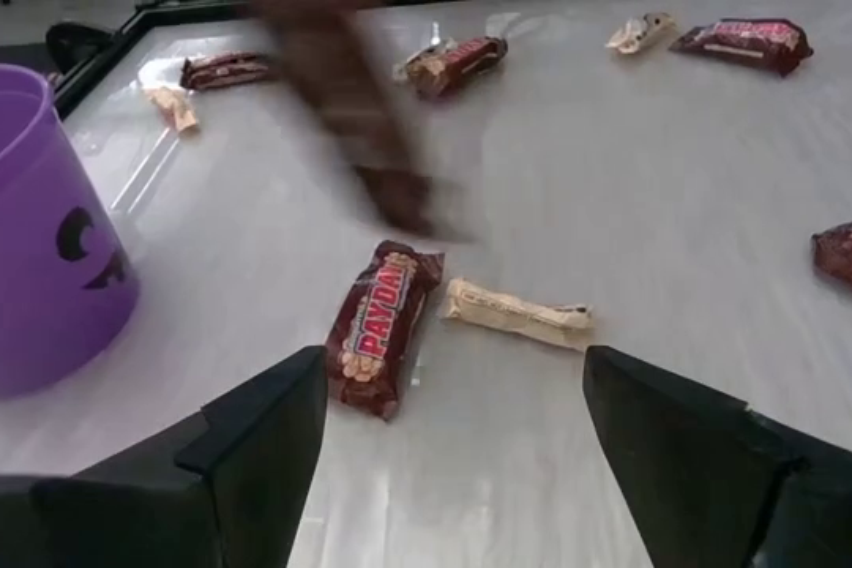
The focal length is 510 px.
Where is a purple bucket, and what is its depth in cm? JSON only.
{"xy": [19, 281], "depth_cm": 22.0}
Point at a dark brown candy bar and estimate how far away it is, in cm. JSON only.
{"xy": [762, 44], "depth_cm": 37.7}
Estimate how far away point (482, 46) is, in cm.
41.5
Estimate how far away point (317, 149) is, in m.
0.382
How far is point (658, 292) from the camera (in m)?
0.261
